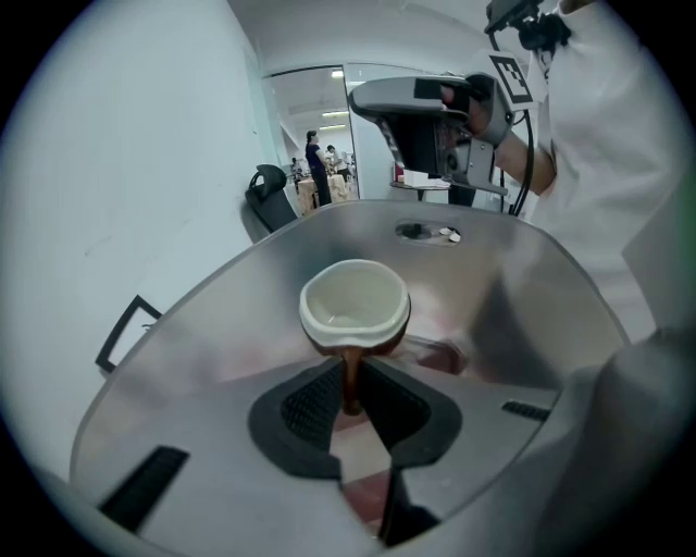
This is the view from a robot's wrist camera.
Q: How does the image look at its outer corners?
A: The corners go black because of the round fisheye view.
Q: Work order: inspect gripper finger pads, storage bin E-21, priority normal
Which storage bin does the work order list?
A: Bin E-21
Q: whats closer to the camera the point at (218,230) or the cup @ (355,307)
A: Should be the cup @ (355,307).
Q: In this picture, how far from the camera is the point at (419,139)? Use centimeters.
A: About 15.3 cm.
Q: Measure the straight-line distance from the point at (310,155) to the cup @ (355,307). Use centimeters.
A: It's about 325.8 cm.
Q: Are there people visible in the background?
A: Yes, people can be seen in the room beyond the doorway.
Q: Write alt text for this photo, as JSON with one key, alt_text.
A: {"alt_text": "Fisheye wrist-camera view of black gripper fingers at the handle of a cup with a pale interior and brown outside"}
